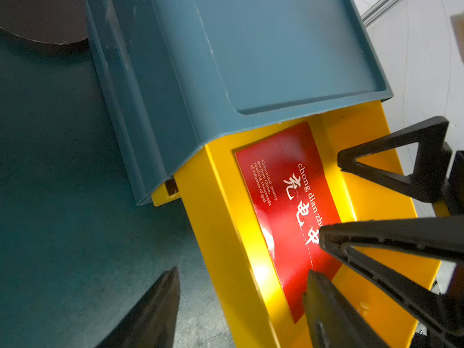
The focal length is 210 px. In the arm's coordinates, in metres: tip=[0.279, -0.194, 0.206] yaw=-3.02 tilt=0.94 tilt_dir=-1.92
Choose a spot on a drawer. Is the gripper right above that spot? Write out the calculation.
Drawer: at (209, 243)
Where the gripper would land: (232, 280)
Offset right in the image ≈ -0.007 m
Offset up in the image ≈ 0.017 m
Image right, in the arm's axes = (cos(yaw), sin(yaw)) = (cos(-3.02), sin(-3.02)) = (-0.993, -0.121)
Image up, in the arm's axes = (-sin(yaw), cos(yaw)) = (0.121, -0.993)
Move = offset right × image right + offset up × image up = -0.007 × (-0.993, -0.121) + 0.017 × (0.121, -0.993) = (0.009, -0.016) m
New position = tip + move = (0.279, -0.194) + (0.009, -0.016) = (0.288, -0.210) m
Distance to move = √(0.009² + (-0.016)²) = 0.018 m
Lined up (within 0.02 m)? 0.018 < 0.02, so yes
